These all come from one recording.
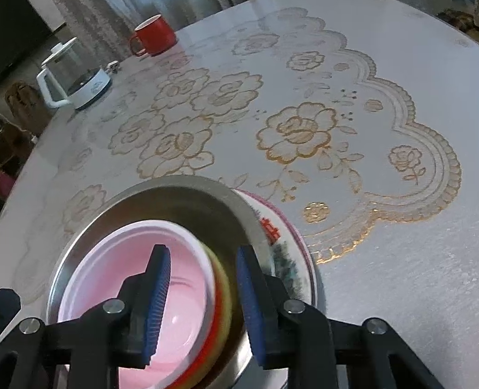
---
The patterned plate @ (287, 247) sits 18 cm from the camera.
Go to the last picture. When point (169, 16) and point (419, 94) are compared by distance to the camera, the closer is point (419, 94).
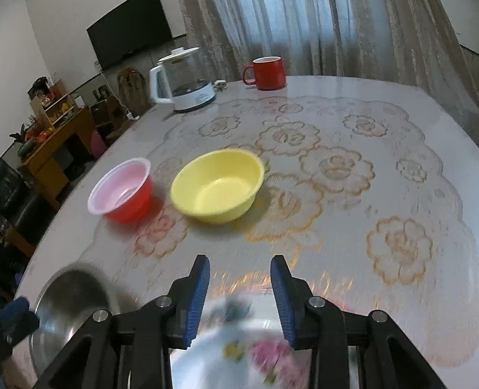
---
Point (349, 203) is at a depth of 24 cm.
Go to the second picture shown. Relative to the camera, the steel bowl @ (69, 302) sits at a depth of 19 cm.
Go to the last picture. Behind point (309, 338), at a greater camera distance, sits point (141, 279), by 17 cm.
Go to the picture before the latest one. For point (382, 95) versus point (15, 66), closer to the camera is point (382, 95).
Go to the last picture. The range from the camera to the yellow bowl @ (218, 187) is 31 cm.
